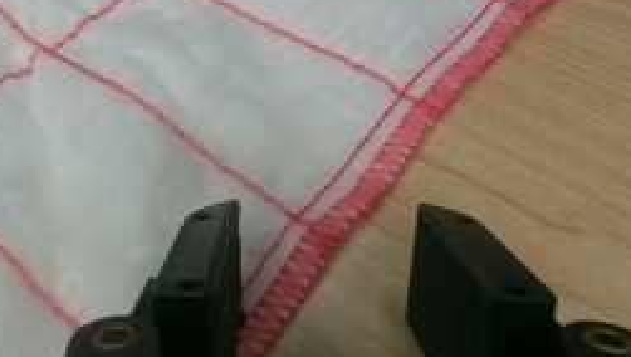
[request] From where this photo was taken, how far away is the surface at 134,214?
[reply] Estimated at 11.8 cm.
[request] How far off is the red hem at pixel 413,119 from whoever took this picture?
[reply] It's about 14.1 cm away.
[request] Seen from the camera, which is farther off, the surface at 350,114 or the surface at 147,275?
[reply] It would be the surface at 350,114.
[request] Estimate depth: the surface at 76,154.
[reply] It's 12.5 cm away.
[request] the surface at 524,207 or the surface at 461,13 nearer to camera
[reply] Closer: the surface at 524,207
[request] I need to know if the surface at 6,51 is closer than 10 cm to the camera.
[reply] No.
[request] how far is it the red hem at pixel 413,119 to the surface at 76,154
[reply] The distance is about 8.2 cm.
